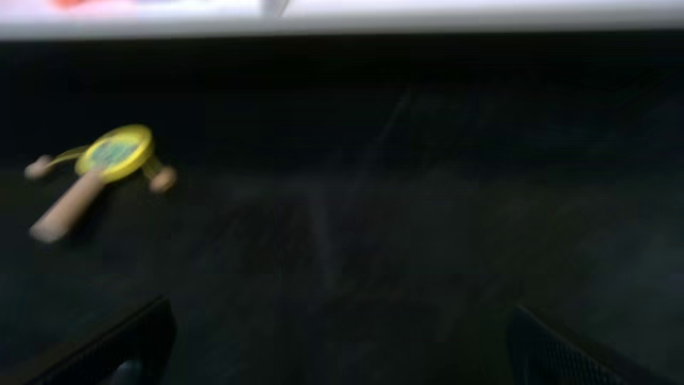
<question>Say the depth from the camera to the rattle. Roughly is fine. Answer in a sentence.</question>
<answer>From where the picture was taken, the rattle is about 0.27 meters away.</answer>
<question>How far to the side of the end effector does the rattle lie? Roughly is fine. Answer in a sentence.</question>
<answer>To line the gripper up with the rattle, it needs to move 0.18 meters left.</answer>
